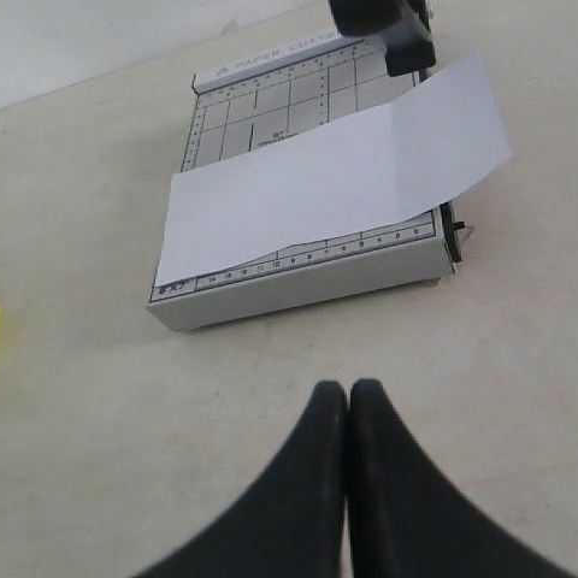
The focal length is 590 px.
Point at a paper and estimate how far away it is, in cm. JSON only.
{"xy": [384, 163], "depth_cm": 35.1}
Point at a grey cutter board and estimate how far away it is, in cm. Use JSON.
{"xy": [251, 113], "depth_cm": 43.2}
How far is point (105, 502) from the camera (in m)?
0.321
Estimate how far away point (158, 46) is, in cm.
62.2
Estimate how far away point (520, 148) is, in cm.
37.3
